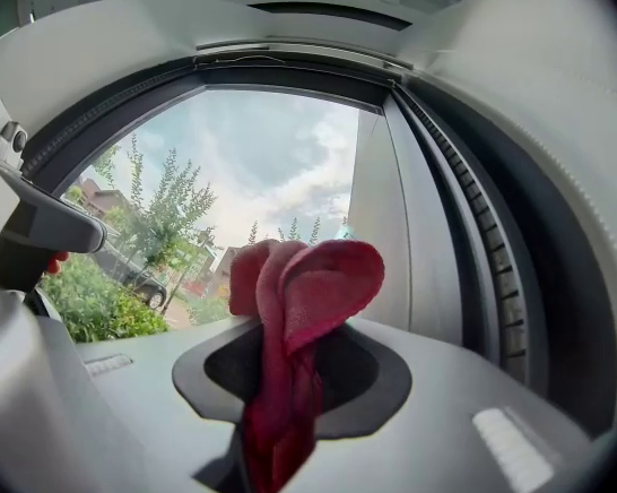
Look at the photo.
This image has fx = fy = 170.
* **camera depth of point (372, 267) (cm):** 8.3
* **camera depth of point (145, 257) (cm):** 225.4
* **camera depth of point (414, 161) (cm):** 18.2
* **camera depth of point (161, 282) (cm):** 252.1
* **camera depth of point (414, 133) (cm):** 19.1
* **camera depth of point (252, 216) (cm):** 254.3
